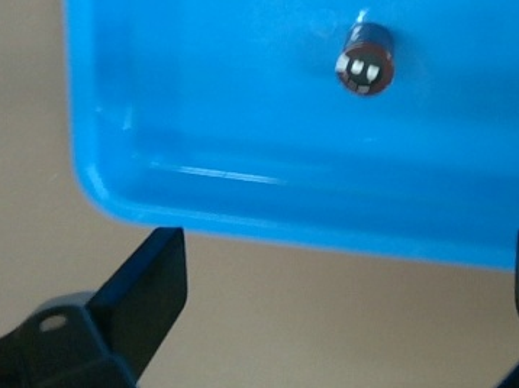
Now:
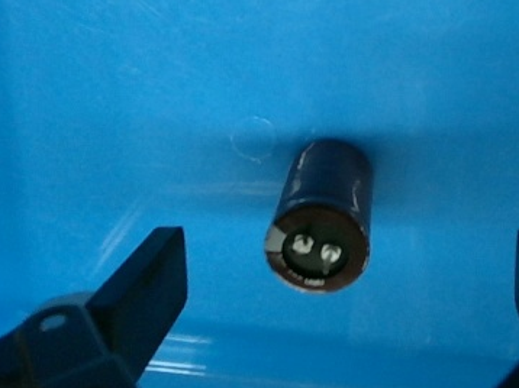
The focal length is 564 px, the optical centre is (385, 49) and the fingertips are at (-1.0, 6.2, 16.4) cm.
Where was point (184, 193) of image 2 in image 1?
[281, 58]
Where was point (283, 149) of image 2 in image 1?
[341, 28]
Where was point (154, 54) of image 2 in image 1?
out of view
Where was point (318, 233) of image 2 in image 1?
[366, 60]
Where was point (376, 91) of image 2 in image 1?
out of view
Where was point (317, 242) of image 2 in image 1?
[366, 65]
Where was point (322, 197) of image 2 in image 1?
[369, 41]
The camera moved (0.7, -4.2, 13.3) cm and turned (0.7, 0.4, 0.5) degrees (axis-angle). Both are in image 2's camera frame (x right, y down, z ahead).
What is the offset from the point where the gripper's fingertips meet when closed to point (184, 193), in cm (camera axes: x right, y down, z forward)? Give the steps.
Same point in image 1: (281, 58)
Lens distortion: small
Corrected for the turn = (281, 58) rotated by (-0.7, -0.4, -0.5) degrees = (277, 66)
Disparity in y = 66 − 193 = -127 px
Pixels from centre = 66 − 49 = 17 px
Depth = (focal length × move down − pixels from centre × move ahead) ÷ disparity = (564 × (-4.2) − 17 × 13.3) ÷ (-127) = (-2368.8 − 226.1) ÷ (-127) = -2594.9 ÷ (-127) = 20.4 cm
Right of the camera = (x − centre x) × depth ÷ focal length = (184 − 385) × 20.4 ÷ 564 = -7.3 cm
Down from the camera = (y − centre y) × depth ÷ focal length = (193 − 49) × 20.4 ÷ 564 = 5.2 cm
Offset = (right, down, depth) − fingertips = (-7.3, 5.2, 20.4) − (-1.0, 6.2, 16.4) = (-6.3, -1.0, 4.0) cm
Between the fingers? no
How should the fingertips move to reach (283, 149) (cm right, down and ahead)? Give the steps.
Same point in image 1: (341, 28)
Lens distortion: small
Corrected for the turn = (341, 28) rotated by (-0.7, -0.4, -0.5) degrees = (337, 35)
Disparity in y = 35 − 149 = -114 px
Pixels from centre = 35 − 49 = -14 px
Depth = (focal length × move down − pixels from centre × move ahead) ÷ disparity = (564 × (-4.2) − (-14) × 13.3) ÷ (-114) = (-2368.8 − (-186.2)) ÷ (-114) = -2182.6 ÷ (-114) = 19.1 cm
Right of the camera = (x − centre x) × depth ÷ focal length = (283 − 385) × 19.1 ÷ 564 = -3.5 cm
Down from the camera = (y − centre y) × depth ÷ focal length = (149 − 49) × 19.1 ÷ 564 = 3.4 cm
Offset = (right, down, depth) − fingertips = (-3.5, 3.4, 19.1) − (-1.0, 6.2, 16.4) = (-2.5, -2.8, 2.7) cm
Between the fingers? no
